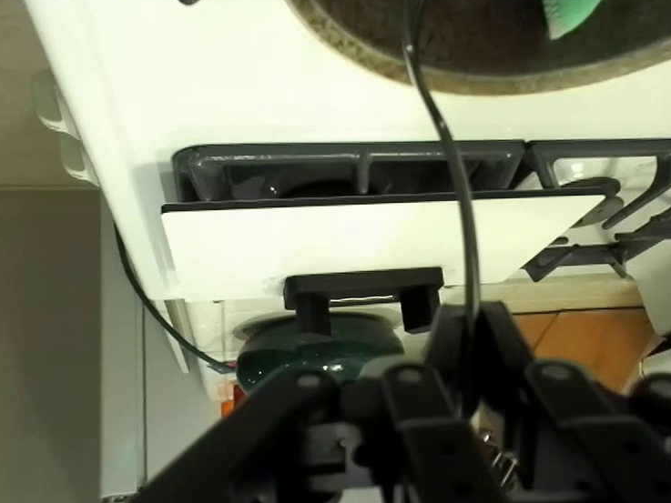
### Which one is more distant from the lens: the surface at [236, 432] or the surface at [580, 210]?
The surface at [580, 210]

### Please tell me the depth of the surface at [638, 361] as seen from the camera.
85.7 centimeters

### The surface at [439, 177] and the surface at [154, 326]: which is further from the camera?
The surface at [154, 326]

### What's the depth of the surface at [33, 417] in this frame?
211.6 centimeters

